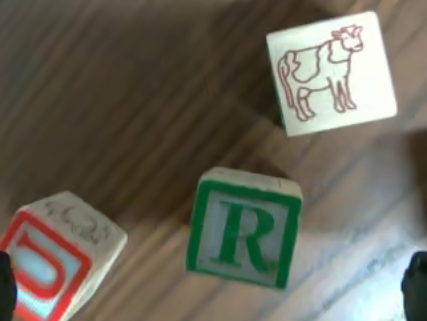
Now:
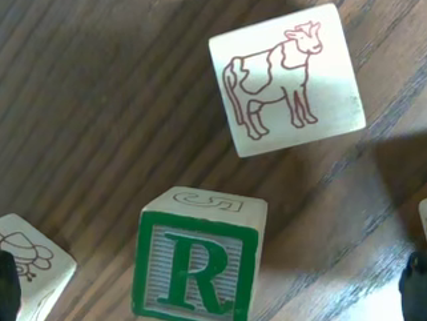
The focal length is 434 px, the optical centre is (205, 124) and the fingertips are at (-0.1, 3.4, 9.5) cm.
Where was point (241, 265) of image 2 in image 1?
[285, 229]
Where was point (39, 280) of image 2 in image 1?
[103, 243]
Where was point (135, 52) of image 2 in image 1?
[186, 45]
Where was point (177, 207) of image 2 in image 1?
[230, 177]
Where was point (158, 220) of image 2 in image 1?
[214, 188]
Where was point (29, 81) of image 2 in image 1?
[85, 69]
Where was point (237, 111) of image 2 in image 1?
[288, 96]
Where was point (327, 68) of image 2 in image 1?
[366, 64]
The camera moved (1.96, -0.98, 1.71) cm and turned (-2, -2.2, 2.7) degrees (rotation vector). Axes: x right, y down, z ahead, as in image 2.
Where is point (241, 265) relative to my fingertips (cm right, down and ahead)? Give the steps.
Match in image 1: (285, 229)
Lens distortion: small
Without the rotation = (285, 229) rotated by (2, 2.2, -2.7) degrees = (306, 210)
Disparity in x = 306 - 241 = 65 px
Pixels from centre = 306 - 205 = 101 px
Depth = (focal length · move right - pixels from centre · move ahead) / disparity = (434 · 1.96 - 101 · 1.71) / 65 = (850.64 - 172.71) / 65 = 677.93 / 65 = 10.4 cm
Right of the camera = (x - centre x) · depth / focal length = (241 - 205) · 10.4 / 434 = 0.9 cm
Down from the camera = (y - centre y) · depth / focal length = (265 - 124) · 10.4 / 434 = 3.4 cm
From the fingertips = (right, down, depth) - fingertips = (0.9, 3.4, 10.4) - (-0.1, 3.4, 9.5) = (1.0, 0.0, 0.9) cm
Between the fingers? maybe
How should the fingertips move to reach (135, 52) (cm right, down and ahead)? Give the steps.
Match in image 1: (186, 45)
Lens distortion: small
Without the rotation = (186, 45) rotated by (2, 2.2, -2.7) degrees = (199, 30)
Disparity in x = 199 - 135 = 64 px
Pixels from centre = 199 - 205 = -6 px
Depth = (focal length · move right - pixels from centre · move ahead) / disparity = (434 · 1.96 - (-6) · 1.71) / 64 = (850.64 - (-10.26)) / 64 = 860.9 / 64 = 13.5 cm
Right of the camera = (x - centre x) · depth / focal length = (135 - 205) · 13.5 / 434 = -2.2 cm
Down from the camera = (y - centre y) · depth / focal length = (52 - 124) · 13.5 / 434 = -2.2 cm
From the fingertips = (right, down, depth) - fingertips = (-2.2, -2.2, 13.5) - (-0.1, 3.4, 9.5) = (-2.1, -5.6, 4.0) cm
Between the fingers? no
